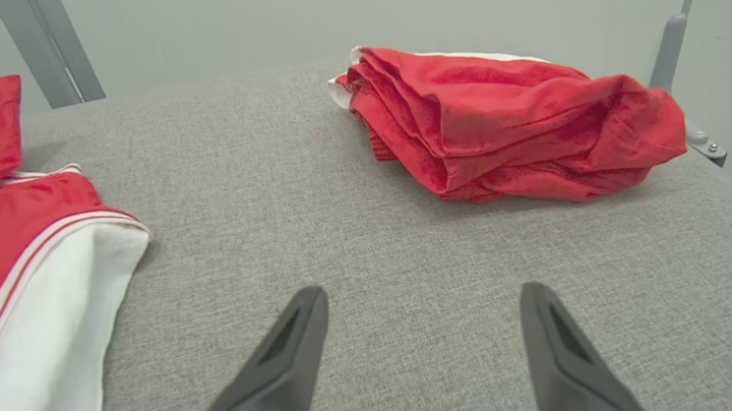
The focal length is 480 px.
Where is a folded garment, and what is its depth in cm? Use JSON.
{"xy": [505, 120], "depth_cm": 21.1}
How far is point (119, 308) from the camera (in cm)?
21.2
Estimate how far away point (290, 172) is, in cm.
28.2
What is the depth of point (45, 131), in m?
0.351
